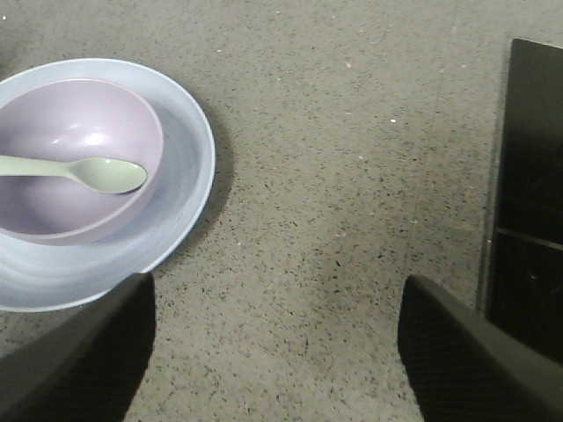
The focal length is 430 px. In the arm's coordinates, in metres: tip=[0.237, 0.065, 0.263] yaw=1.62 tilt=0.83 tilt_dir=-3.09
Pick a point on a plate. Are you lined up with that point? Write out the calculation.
Plate: pixel (44, 277)
Spot straight below the gripper: (277, 366)
Offset right in the image ≈ -0.163 m
Offset up in the image ≈ 0.058 m
Image right, in the arm's axes = (cos(yaw), sin(yaw)) = (cos(1.62), sin(1.62)) = (-0.049, 0.999)
Image up, in the arm's axes = (-sin(yaw), cos(yaw)) = (-0.999, -0.049)
Move = offset right × image right + offset up × image up = -0.163 × (-0.049, 0.999) + 0.058 × (-0.999, -0.049) = (-0.050, -0.166) m
New position = tip + move = (0.237, 0.065) + (-0.050, -0.166) = (0.187, -0.101) m
Length of the move = √((-0.050)² + (-0.166)²) = 0.173 m
Lined up (within 0.02 m)? 0.173 ≥ 0.02, so no
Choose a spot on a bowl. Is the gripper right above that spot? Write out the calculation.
Bowl: pixel (83, 118)
Spot straight below the gripper: (277, 366)
Offset right in the image ≈ -0.158 m
Offset up in the image ≈ 0.185 m
Image right, in the arm's axes = (cos(yaw), sin(yaw)) = (cos(1.62), sin(1.62)) = (-0.049, 0.999)
Image up, in the arm's axes = (-sin(yaw), cos(yaw)) = (-0.999, -0.049)
Move = offset right × image right + offset up × image up = -0.158 × (-0.049, 0.999) + 0.185 × (-0.999, -0.049) = (-0.177, -0.167) m
New position = tip + move = (0.237, 0.065) + (-0.177, -0.167) = (0.060, -0.102) m
Length of the move = √((-0.177)² + (-0.167)²) = 0.243 m
Lined up (within 0.02 m)? 0.243 ≥ 0.02, so no
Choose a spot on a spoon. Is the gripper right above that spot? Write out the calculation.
Spoon: pixel (102, 175)
Spot straight below the gripper: (277, 366)
Offset right in the image ≈ -0.135 m
Offset up in the image ≈ 0.135 m
Image right, in the arm's axes = (cos(yaw), sin(yaw)) = (cos(1.62), sin(1.62)) = (-0.049, 0.999)
Image up, in the arm's axes = (-sin(yaw), cos(yaw)) = (-0.999, -0.049)
Move = offset right × image right + offset up × image up = -0.135 × (-0.049, 0.999) + 0.135 × (-0.999, -0.049) = (-0.128, -0.141) m
New position = tip + move = (0.237, 0.065) + (-0.128, -0.141) = (0.109, -0.076) m
Length of the move = √((-0.128)² + (-0.141)²) = 0.190 m
Lined up (within 0.02 m)? 0.190 ≥ 0.02, so no
